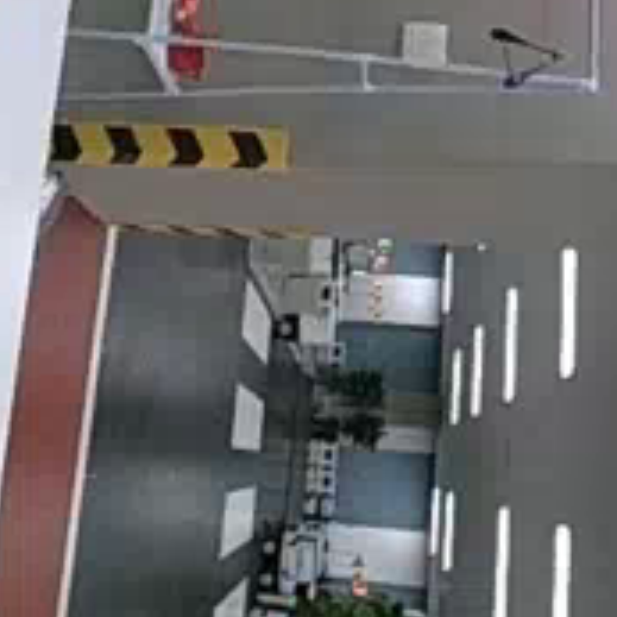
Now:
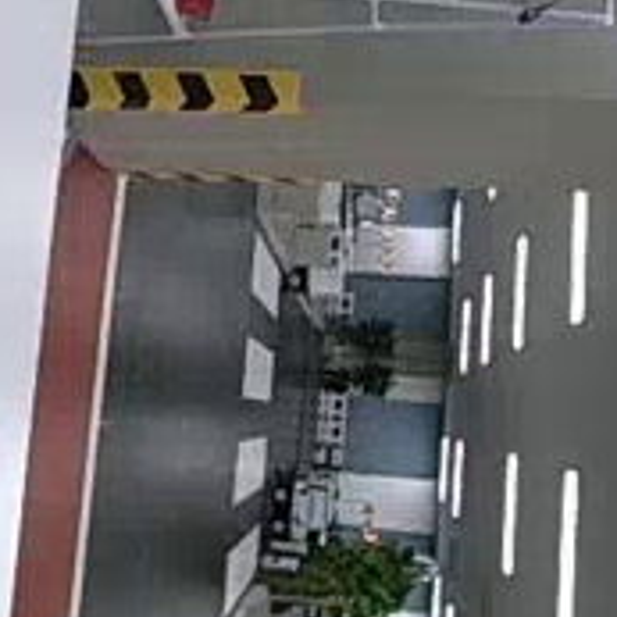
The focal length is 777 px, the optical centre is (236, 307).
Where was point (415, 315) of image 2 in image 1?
[405, 365]
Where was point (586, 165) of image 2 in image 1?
[574, 225]
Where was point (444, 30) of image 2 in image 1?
[433, 93]
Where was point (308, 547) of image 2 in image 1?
[297, 601]
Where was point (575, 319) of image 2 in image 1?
[565, 372]
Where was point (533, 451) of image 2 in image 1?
[524, 505]
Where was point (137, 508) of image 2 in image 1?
[121, 559]
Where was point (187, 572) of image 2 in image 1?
out of view
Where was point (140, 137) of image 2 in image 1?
[131, 190]
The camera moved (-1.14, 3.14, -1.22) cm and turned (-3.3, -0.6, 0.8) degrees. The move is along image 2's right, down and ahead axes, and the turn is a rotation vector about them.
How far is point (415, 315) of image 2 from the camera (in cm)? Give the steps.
In image 1: (405, 365)
Lens distortion: small
With the camera's turn undone = (405, 365) rotated by (3.3, 0.6, -0.8) degrees = (414, 318)
Disparity in y = 318 − 315 = 3 px, too small to triangulate
Depth by eye ≈ 1029.3 cm
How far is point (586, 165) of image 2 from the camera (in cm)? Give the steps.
In image 1: (574, 225)
Lens distortion: small
With the camera's turn undone = (574, 225) rotated by (3.3, 0.6, -0.8) degrees = (585, 174)
Disparity in y = 174 − 165 = 9 px, too small to triangulate
Depth by eye ≈ 247.5 cm
